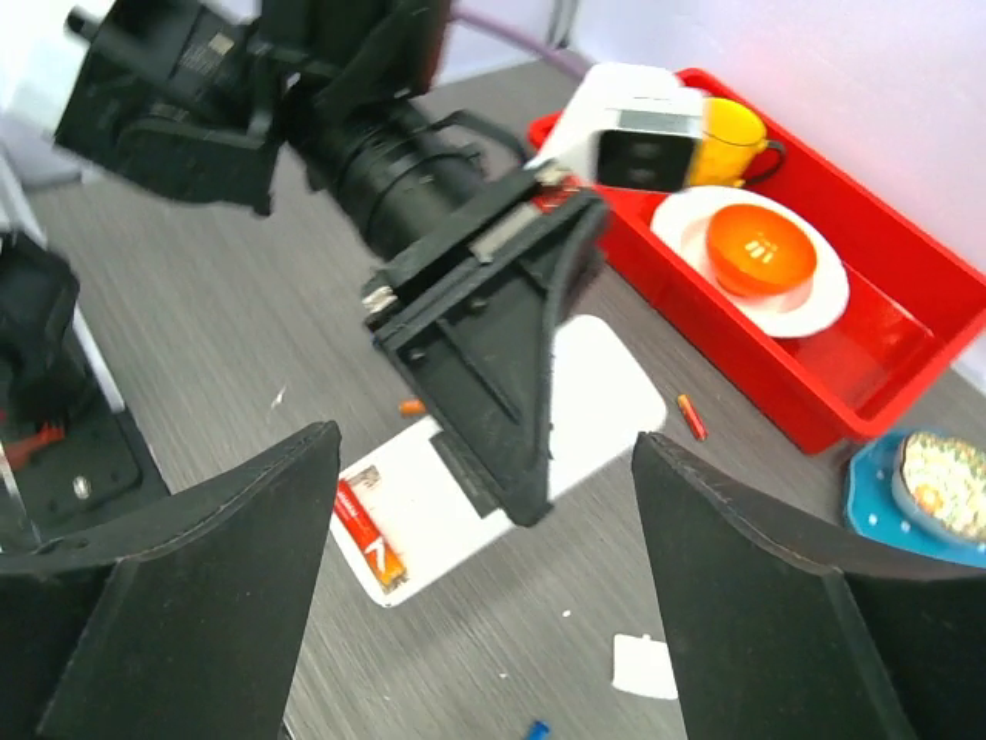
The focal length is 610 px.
end effector tip to the red-orange battery at column 385, row 563 distance: 9.5 centimetres
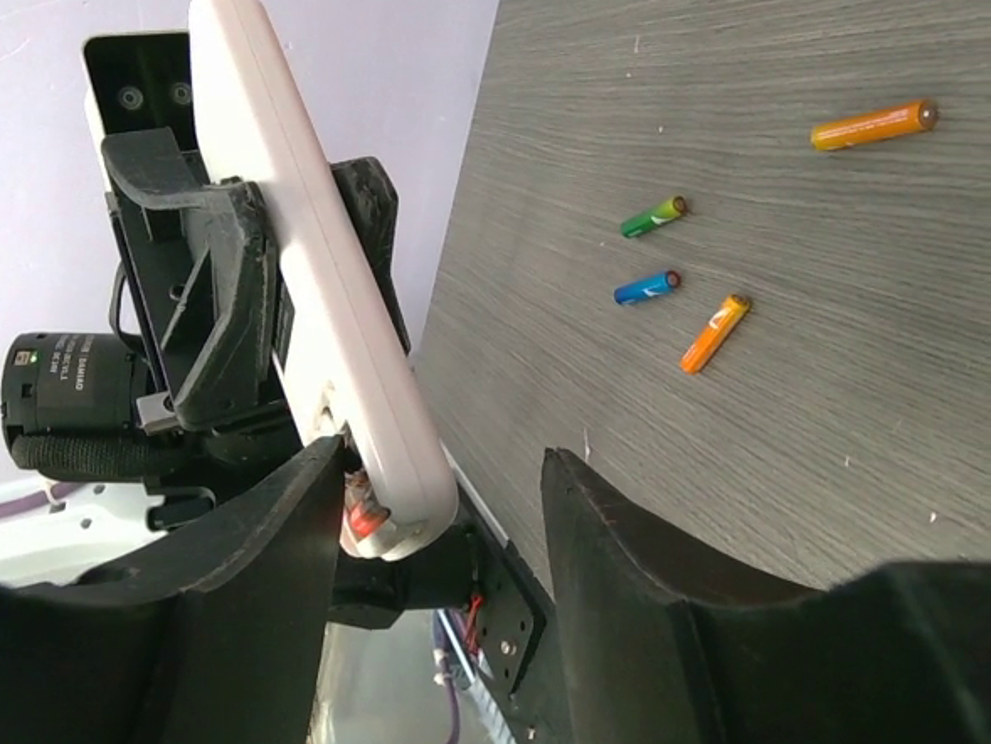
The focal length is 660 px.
end effector tip to the blue battery distance: 22.5 centimetres
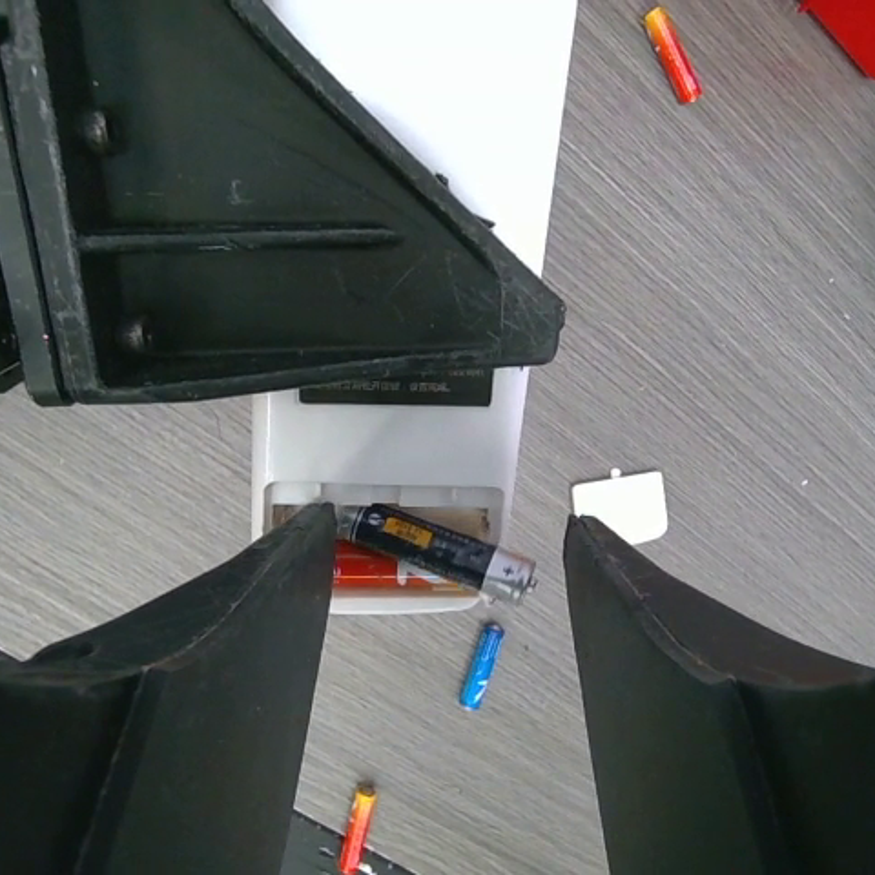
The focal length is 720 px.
end effector tip to the dark battery at column 476, row 564 distance: 1.1 centimetres
